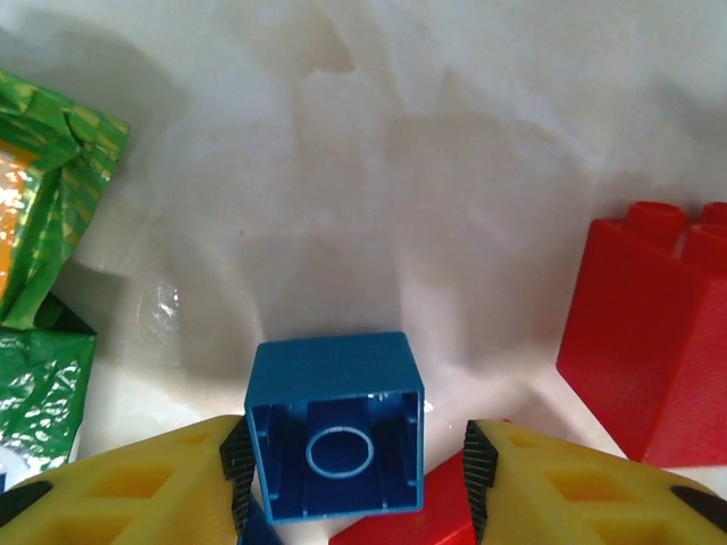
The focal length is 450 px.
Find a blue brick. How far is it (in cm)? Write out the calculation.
Location: (357, 468)
Edge pixels: (328, 338), (344, 514)
Span in pixels = sqrt((344 - 328)^2 + (514 - 338)^2) = 177 px
True span ≈ 3.5 cm
Distance from the camera = focal length * true span / span in pixels = 450 * 3.5 / 177 = 8.9 cm
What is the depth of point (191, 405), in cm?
10.5
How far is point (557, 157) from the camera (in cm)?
8.8
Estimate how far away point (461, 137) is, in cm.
8.5
